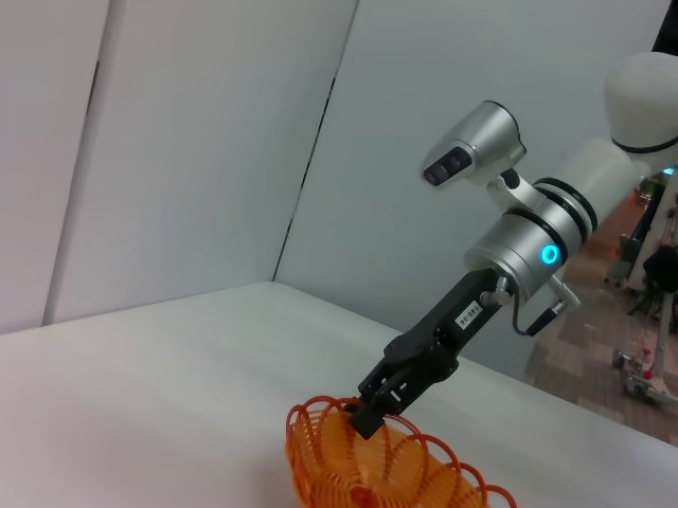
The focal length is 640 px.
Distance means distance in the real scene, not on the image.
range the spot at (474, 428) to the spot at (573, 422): 18 centimeters
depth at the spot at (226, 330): 70 centimeters
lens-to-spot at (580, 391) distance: 301 centimeters
